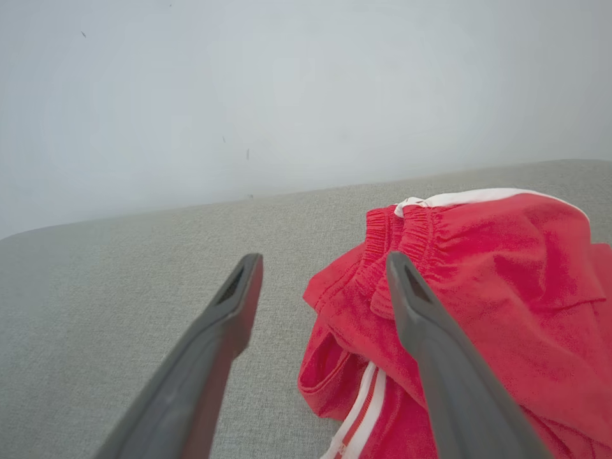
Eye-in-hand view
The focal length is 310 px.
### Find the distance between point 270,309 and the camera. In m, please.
0.263 m from the camera.

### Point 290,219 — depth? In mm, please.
361 mm from the camera.

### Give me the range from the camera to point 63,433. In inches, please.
Looks like 9.3 in.

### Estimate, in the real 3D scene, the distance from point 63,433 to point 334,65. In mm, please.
Approximately 489 mm.

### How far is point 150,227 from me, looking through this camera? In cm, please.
I'd say 43.5 cm.

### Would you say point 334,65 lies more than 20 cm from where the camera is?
yes

